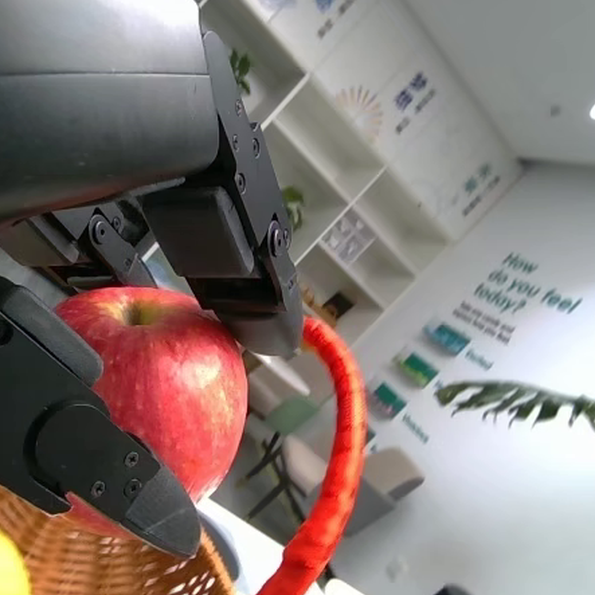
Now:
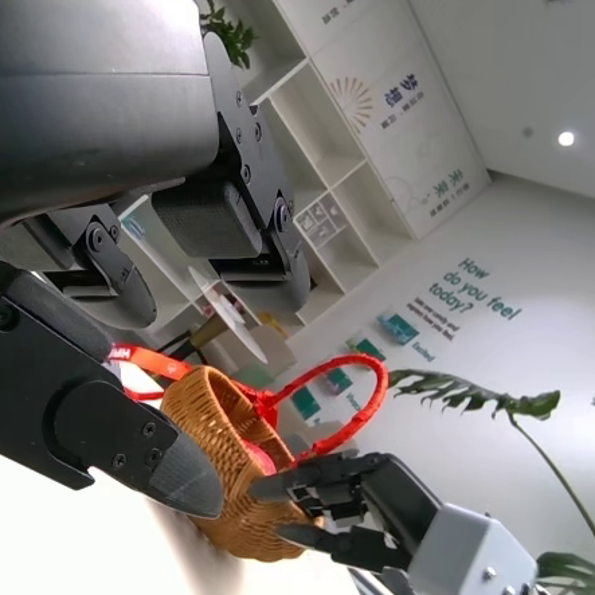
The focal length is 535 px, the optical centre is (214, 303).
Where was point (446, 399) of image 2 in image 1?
[512, 410]
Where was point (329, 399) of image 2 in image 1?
[384, 423]
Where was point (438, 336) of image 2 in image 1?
[492, 341]
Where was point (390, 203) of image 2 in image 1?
[417, 208]
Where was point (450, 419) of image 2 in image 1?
[521, 431]
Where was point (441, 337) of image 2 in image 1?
[495, 342]
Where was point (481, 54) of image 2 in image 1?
[489, 39]
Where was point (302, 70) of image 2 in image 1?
[305, 87]
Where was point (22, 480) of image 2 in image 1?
out of view
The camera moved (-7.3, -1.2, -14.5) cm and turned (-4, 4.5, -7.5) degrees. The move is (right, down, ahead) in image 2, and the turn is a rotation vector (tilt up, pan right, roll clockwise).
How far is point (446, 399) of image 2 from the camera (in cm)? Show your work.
Same point in image 1: (512, 410)
Lens distortion: small
Corrected for the turn = (512, 410) rotated by (4, -4.5, 7.5) degrees = (443, 402)
Shift in x = 443 - 446 = -3 px, too small to triangulate
Depth ≈ 211.7 cm
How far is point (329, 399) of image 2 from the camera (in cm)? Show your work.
Same point in image 1: (384, 423)
Lens distortion: small
Corrected for the turn = (384, 423) rotated by (4, -4.5, 7.5) degrees = (323, 400)
Shift in x = 323 - 329 = -6 px, too small to triangulate
Depth ≈ 352.0 cm
